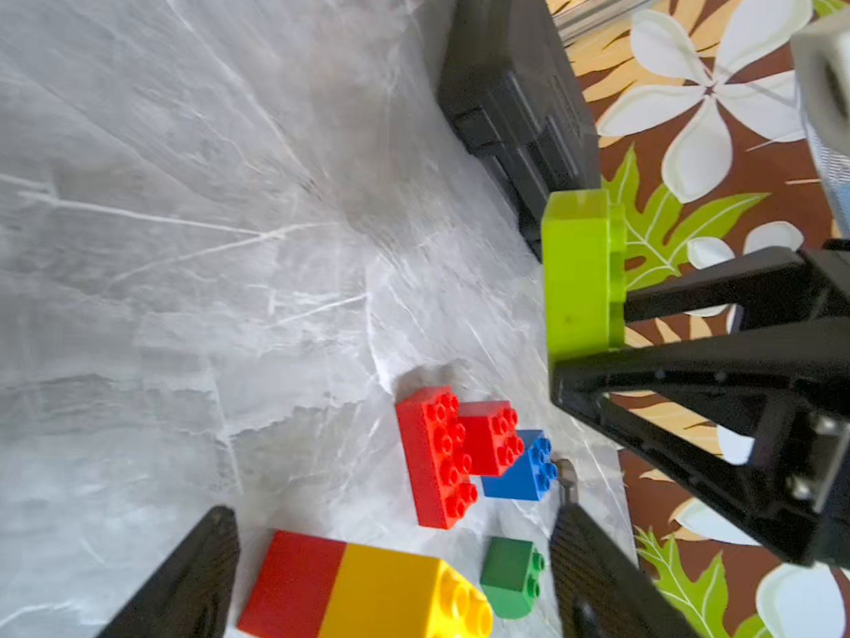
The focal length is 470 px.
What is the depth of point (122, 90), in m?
0.17
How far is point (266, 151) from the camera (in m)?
0.21
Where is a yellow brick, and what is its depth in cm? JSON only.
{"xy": [408, 622], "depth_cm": 13.2}
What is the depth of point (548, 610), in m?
0.36
